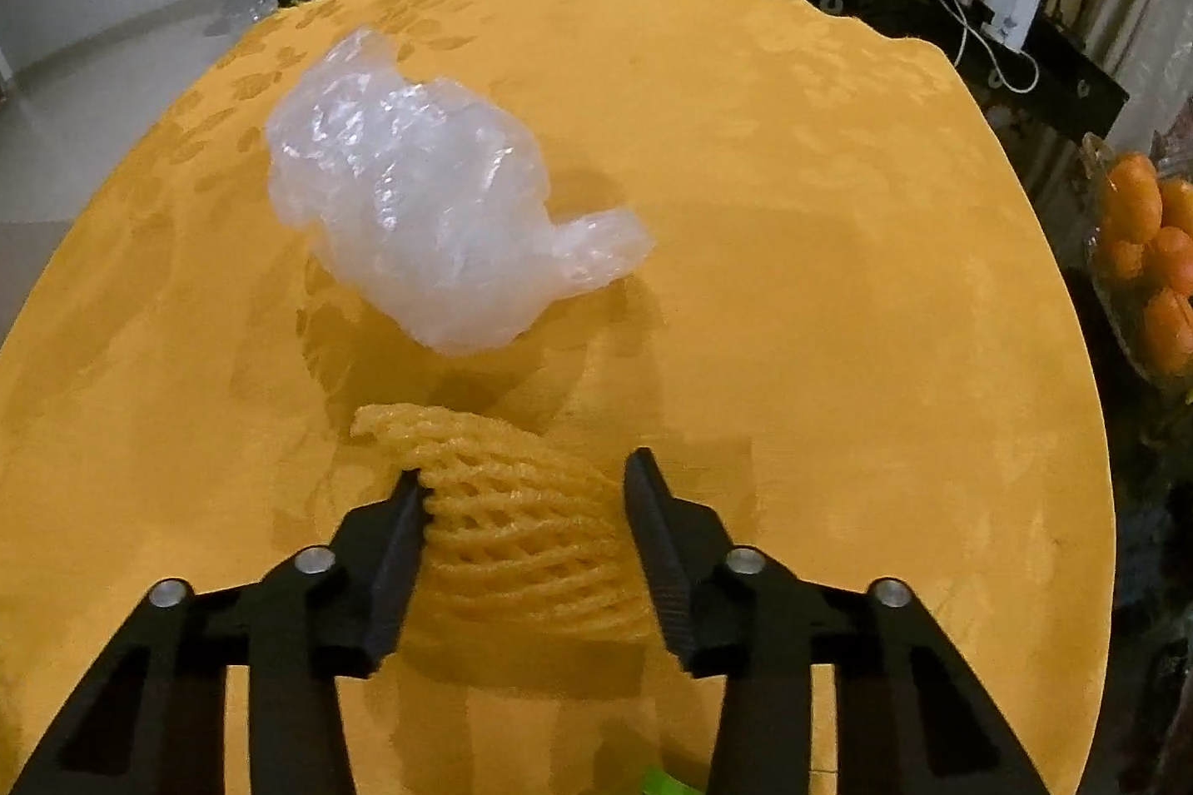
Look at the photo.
Operator: What's the camera depth reading for the plastic bag at (421, 189)?
Robot: 11.5 centimeters.
Operator: How wide is the plastic bag at (421, 189) from the gripper's point of view?
Robot: 6.3 centimeters.
